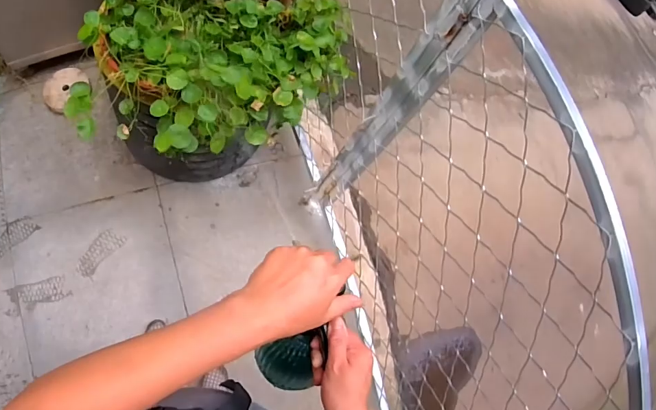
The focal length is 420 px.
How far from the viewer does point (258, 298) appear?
36.9 cm

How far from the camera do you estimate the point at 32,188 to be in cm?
126.9

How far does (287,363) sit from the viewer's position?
1.766 feet

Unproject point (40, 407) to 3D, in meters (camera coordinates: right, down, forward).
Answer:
(-0.219, 0.166, 0.251)

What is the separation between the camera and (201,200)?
1.491 metres

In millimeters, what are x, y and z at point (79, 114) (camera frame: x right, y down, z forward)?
(-524, -207, 781)

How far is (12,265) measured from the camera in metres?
1.193

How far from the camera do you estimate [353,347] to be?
0.460m

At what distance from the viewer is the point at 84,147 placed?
4.567 feet

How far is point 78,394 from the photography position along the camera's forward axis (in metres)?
0.273

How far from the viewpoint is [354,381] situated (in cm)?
43.5

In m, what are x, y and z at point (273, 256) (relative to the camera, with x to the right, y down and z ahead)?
(-0.052, 0.050, 0.404)
